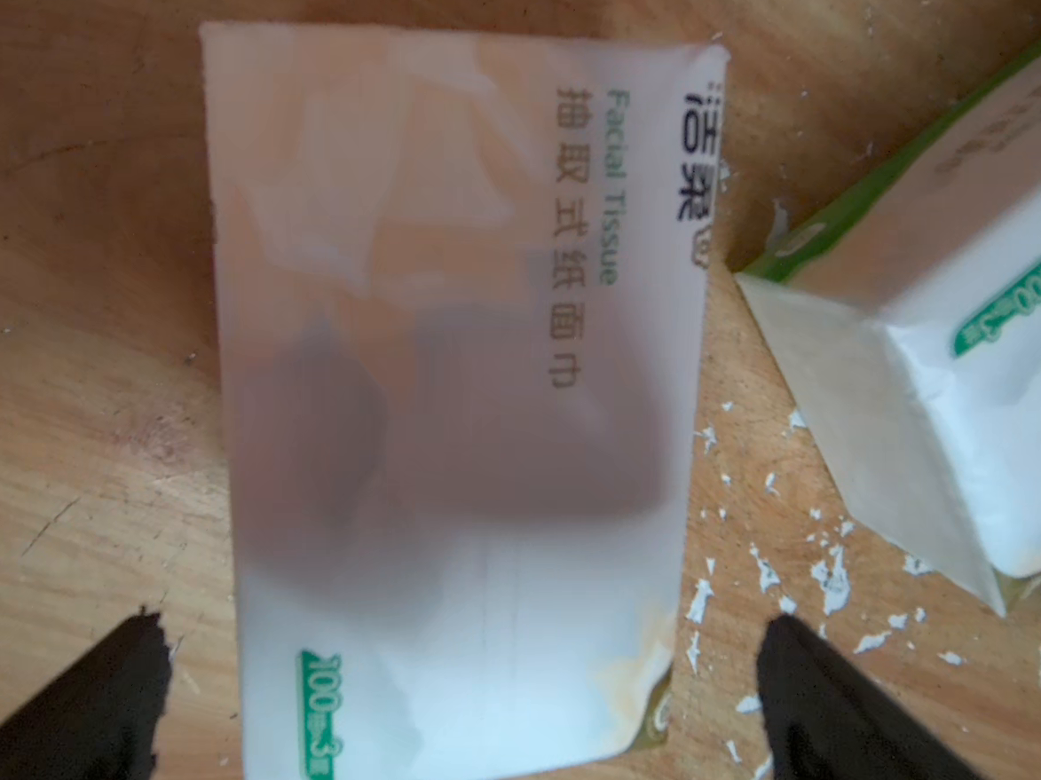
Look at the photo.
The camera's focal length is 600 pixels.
> Find a white pack and give the pixel. If it isn't there, say "missing".
(458, 390)
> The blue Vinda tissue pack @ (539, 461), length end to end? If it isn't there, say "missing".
missing
